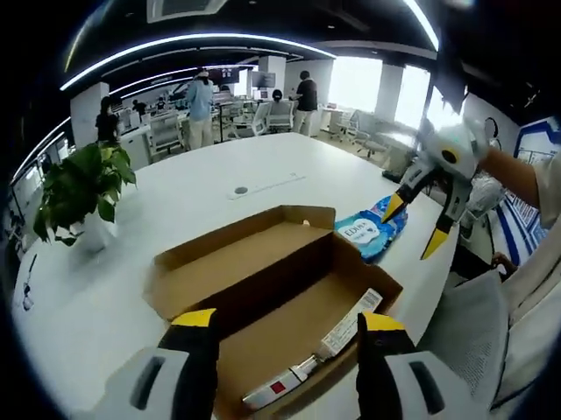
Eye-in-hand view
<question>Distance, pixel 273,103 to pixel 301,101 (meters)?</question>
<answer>0.549 meters</answer>
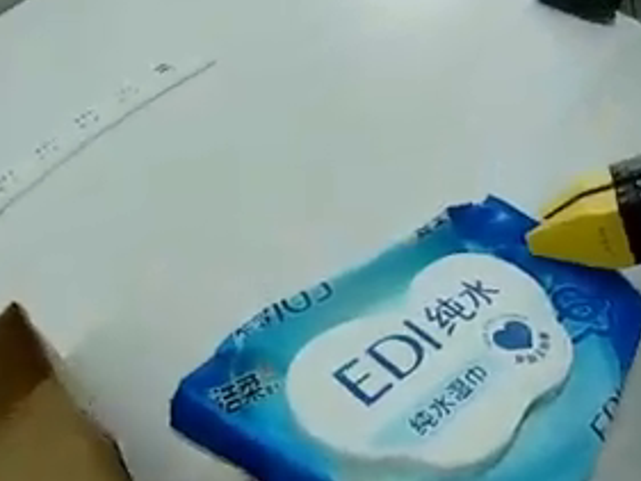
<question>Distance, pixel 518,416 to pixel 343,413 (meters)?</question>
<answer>0.055 meters</answer>
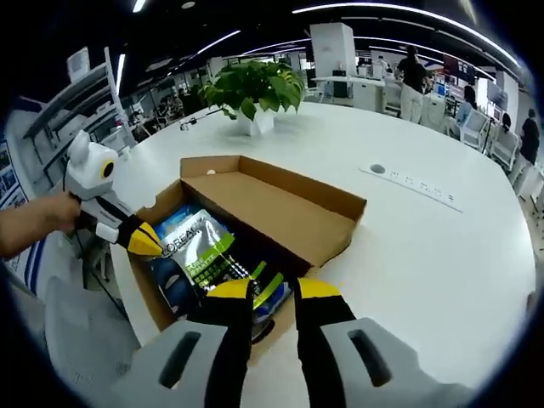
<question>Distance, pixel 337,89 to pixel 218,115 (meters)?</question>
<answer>4.134 meters</answer>
